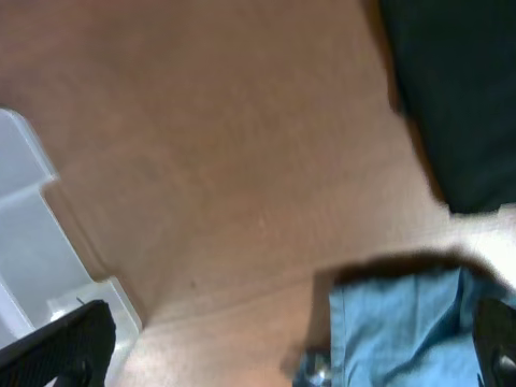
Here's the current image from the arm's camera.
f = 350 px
wrist cam up-down from the tool axis to the black garment near (511, 65): 2.1 inches up.
the black garment near (511, 65) lateral position vs fingertips: 6.0 inches right.
the black garment near (511, 65) depth: 9.0 inches.
